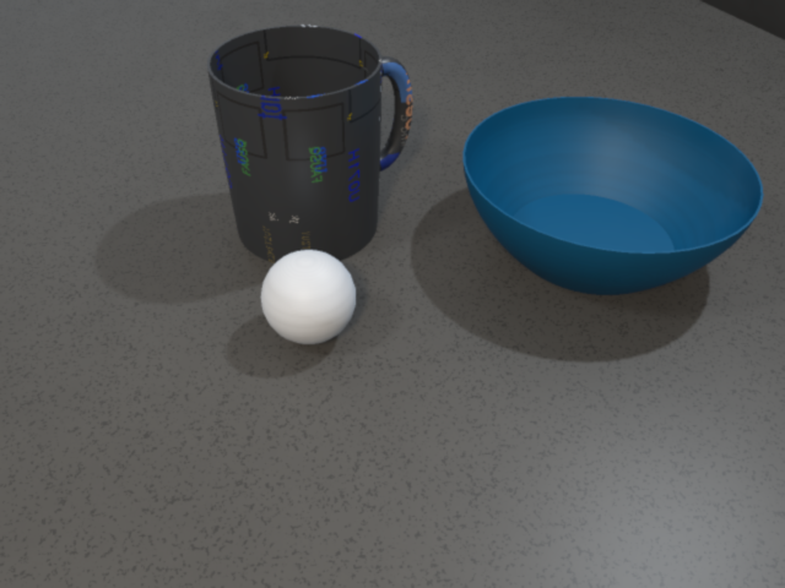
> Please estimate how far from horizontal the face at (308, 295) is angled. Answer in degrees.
Around 47 degrees
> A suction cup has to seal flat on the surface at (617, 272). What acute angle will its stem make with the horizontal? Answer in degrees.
Around 23 degrees
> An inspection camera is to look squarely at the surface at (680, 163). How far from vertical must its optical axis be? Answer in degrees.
Around 61 degrees
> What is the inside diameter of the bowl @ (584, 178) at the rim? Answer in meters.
Around 0.141 meters
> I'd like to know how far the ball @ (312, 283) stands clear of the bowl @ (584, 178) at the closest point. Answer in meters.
Around 0.070 meters
